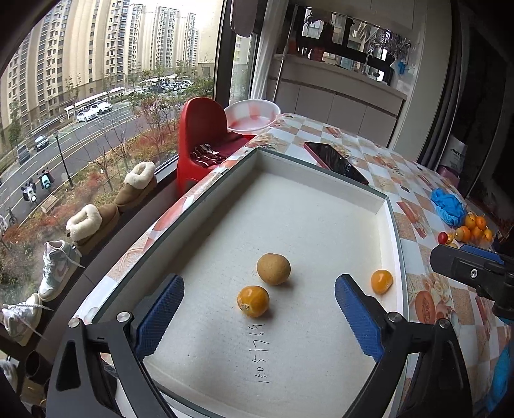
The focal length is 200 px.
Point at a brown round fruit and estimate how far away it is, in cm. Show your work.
Position in the image: (273, 268)
Endpoints: (261, 256), (285, 280)
Apparent span = sqrt((285 - 261)**2 + (280 - 256)**2) = 34 px
Physical span ~ 2.7 cm
Depth = focal length * physical span / apparent span = 200 * 2.7 / 34 = 15.9 cm
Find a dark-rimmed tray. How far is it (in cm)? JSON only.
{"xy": [305, 214], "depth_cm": 23.5}
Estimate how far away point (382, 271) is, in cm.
16.3
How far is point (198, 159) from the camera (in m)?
0.799
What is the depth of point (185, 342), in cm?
11.3
